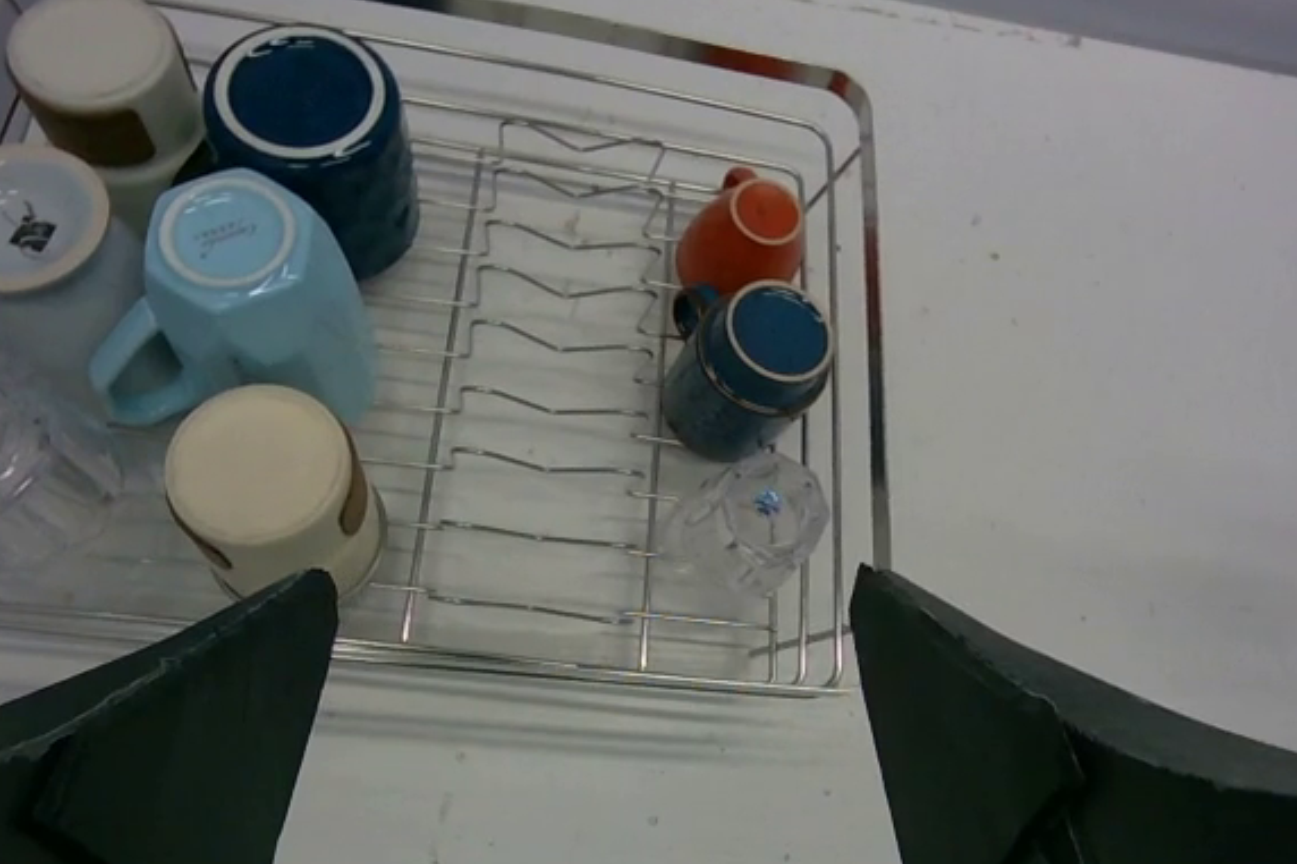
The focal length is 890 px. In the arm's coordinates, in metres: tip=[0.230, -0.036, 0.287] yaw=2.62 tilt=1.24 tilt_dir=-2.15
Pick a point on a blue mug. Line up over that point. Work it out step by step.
Blue mug: pixel (304, 100)
Where the gripper would land: (506, 775)
Gap right in the image ≈ -0.105 m
Gap up in the image ≈ 0.264 m
Image right, in the arm's axes = (cos(yaw), sin(yaw)) = (cos(2.62), sin(2.62)) = (-0.867, 0.498)
Image up, in the arm's axes = (-sin(yaw), cos(yaw)) = (-0.498, -0.867)
Move = gap right × image right + gap up × image up = -0.105 × (-0.867, 0.498) + 0.264 × (-0.498, -0.867) = (-0.040, -0.281) m
Goal = tip + move = (0.230, -0.036) + (-0.040, -0.281) = (0.190, -0.317) m
Distance to move = √((-0.040)² + (-0.281)²) = 0.284 m
Lined up already (within 0.02 m)? 0.284 ≥ 0.02, so no
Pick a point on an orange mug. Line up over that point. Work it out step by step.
Orange mug: pixel (742, 241)
Where the gripper would land: (506, 775)
Gap right in the image ≈ 0.098 m
Gap up in the image ≈ 0.243 m
Image right, in the arm's axes = (cos(yaw), sin(yaw)) = (cos(2.62), sin(2.62)) = (-0.867, 0.498)
Image up, in the arm's axes = (-sin(yaw), cos(yaw)) = (-0.498, -0.867)
Move = gap right × image right + gap up × image up = 0.098 × (-0.867, 0.498) + 0.243 × (-0.498, -0.867) = (-0.206, -0.162) m
Goal = tip + move = (0.230, -0.036) + (-0.206, -0.162) = (0.024, -0.198) m
Distance to move = √((-0.206)² + (-0.162)²) = 0.262 m
Lined up already (within 0.02 m)? 0.262 ≥ 0.02, so no
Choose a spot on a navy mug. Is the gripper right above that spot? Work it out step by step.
Navy mug: pixel (758, 354)
Where the gripper would land: (506, 775)
Gap right in the image ≈ 0.093 m
Gap up in the image ≈ 0.163 m
Image right, in the arm's axes = (cos(yaw), sin(yaw)) = (cos(2.62), sin(2.62)) = (-0.867, 0.498)
Image up, in the arm's axes = (-sin(yaw), cos(yaw)) = (-0.498, -0.867)
Move = gap right × image right + gap up × image up = 0.093 × (-0.867, 0.498) + 0.163 × (-0.498, -0.867) = (-0.162, -0.095) m
Goal = tip + move = (0.230, -0.036) + (-0.162, -0.095) = (0.068, -0.131) m
Distance to move = √((-0.162)² + (-0.095)²) = 0.188 m
Lined up (within 0.02 m)? 0.188 ≥ 0.02, so no
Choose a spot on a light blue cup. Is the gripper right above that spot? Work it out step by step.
Light blue cup: pixel (252, 300)
Where the gripper would land: (506, 775)
Gap right in the image ≈ -0.105 m
Gap up in the image ≈ 0.151 m
Image right, in the arm's axes = (cos(yaw), sin(yaw)) = (cos(2.62), sin(2.62)) = (-0.867, 0.498)
Image up, in the arm's axes = (-sin(yaw), cos(yaw)) = (-0.498, -0.867)
Move = gap right × image right + gap up × image up = -0.105 × (-0.867, 0.498) + 0.151 × (-0.498, -0.867) = (0.016, -0.183) m
Goal = tip + move = (0.230, -0.036) + (0.016, -0.183) = (0.246, -0.219) m
Distance to move = √(0.016² + (-0.183)²) = 0.184 m
Lined up (within 0.02 m)? 0.184 ≥ 0.02, so no
